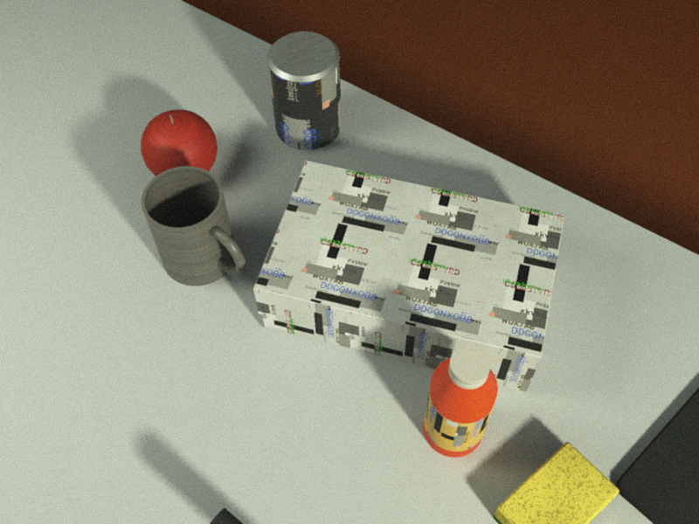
What's the depth to the mug near (198, 242) (centimetres)? Answer in a sentence.
Answer: Relative to the camera, the mug near (198, 242) sits at a depth of 72.7 centimeters.
Please determine how far apart the sponge near (559, 492) and the bottle near (460, 402) are. (in centimetres) Answer in a sentence.
Answer: The direct distance between the sponge near (559, 492) and the bottle near (460, 402) works out to 12.1 centimeters.
How far back from the lens is the spot at (470, 232) (centimetres)? Answer in a sentence.
Answer: Along the camera's viewing axis, the spot at (470, 232) is 73.1 centimeters out.
Depth-wise, the bottle near (460, 402) or the can near (306, 90): which comes first? Answer in a sentence.
Answer: Between the bottle near (460, 402) and the can near (306, 90), the one that comes first in depth is the bottle.
camera to the sponge near (559, 492) distance pls
(in centimetres) Answer in a sentence.
Answer: The range from the camera to the sponge near (559, 492) is 64.0 centimeters.
Which is nearest the camera out of the spot at (494, 6) and the spot at (356, 433)? Answer in a sentence.
Answer: Between the spot at (494, 6) and the spot at (356, 433), the lens is nearest to the spot at (356, 433).
Camera distance of the spot at (267, 90) (centimetres)? Answer in a sentence.
Answer: Measured from the camera, the spot at (267, 90) is 93.2 centimeters away.
